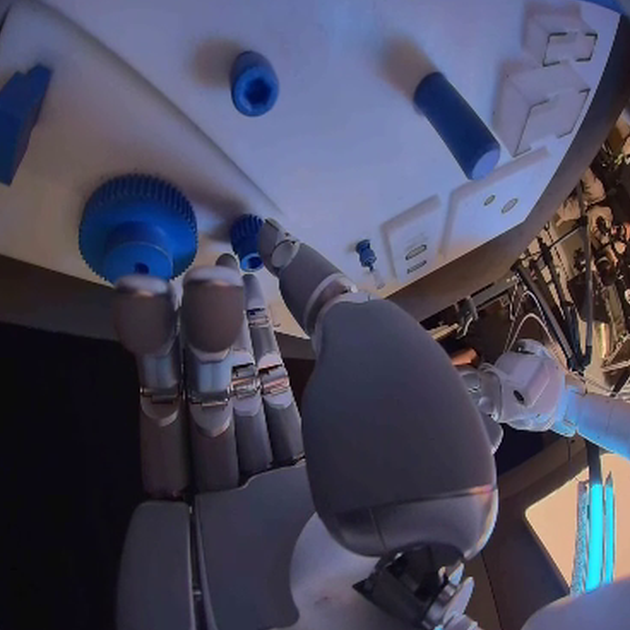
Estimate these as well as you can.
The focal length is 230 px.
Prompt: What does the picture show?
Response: A wrist-camera view shows a robotic hand near a white surface holding blue gears and cylindrical parts, with cluttered equipment and another robotic arm or hand off to the right.

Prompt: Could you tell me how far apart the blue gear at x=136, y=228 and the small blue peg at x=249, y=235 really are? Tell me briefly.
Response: Looks like 5.8cm.

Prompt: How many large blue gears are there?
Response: One

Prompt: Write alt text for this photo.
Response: A grey robotic hand reaches toward blue gears and pegs on a white surface.

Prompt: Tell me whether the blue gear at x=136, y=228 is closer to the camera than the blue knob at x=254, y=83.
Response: no

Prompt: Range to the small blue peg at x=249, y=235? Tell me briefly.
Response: Looks like 11.9cm.

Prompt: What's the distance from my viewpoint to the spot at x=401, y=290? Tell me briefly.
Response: I'd say 33.7cm.

